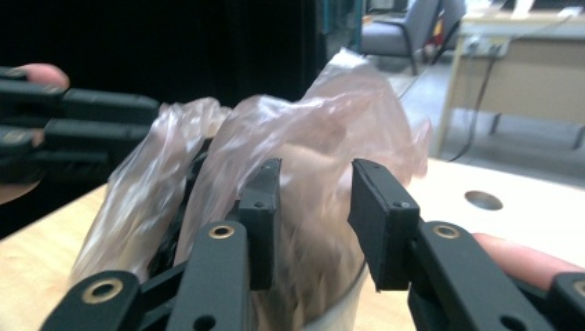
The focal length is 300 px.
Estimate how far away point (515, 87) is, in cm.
132.1
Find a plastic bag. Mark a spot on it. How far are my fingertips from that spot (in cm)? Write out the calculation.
Where the fingertips would meet: at (315, 182), depth ≈ 11.2 cm
Plastic bag: at (145, 193), depth ≈ 12.0 cm
Ahead = object depth − fingertip depth = 12.0 − 11.2 = 0.8 cm
Right of the fingertips ≈ -6.8 cm
Down from the fingertips ≈ 0.5 cm
Straight-line distance = √(ahead² + right² + down²) = √(0.8² + (-6.8)² + 0.5²) = 6.9 cm
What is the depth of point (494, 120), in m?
1.987
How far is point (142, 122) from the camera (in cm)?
14.3
